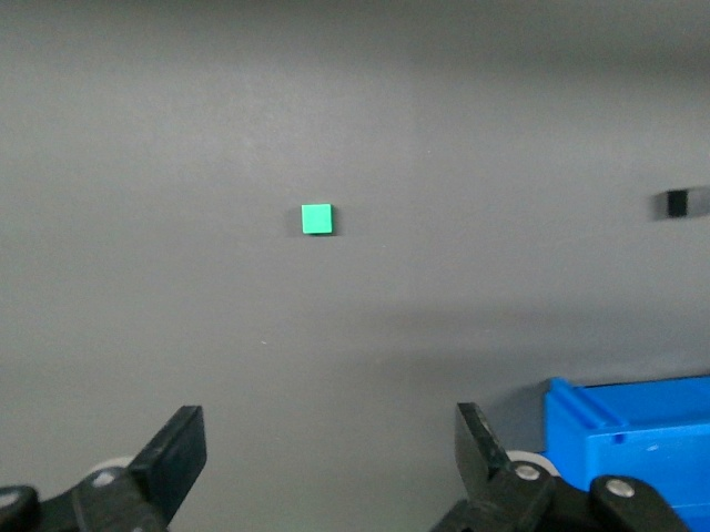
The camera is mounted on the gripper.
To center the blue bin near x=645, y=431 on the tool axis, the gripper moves 317 millimetres to the right and 136 millimetres down.
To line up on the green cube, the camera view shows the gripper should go up.
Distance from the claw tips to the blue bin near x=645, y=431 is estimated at 446 millimetres.
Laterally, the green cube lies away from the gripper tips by 42 millimetres to the left.
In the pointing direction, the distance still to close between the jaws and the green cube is 381 millimetres.
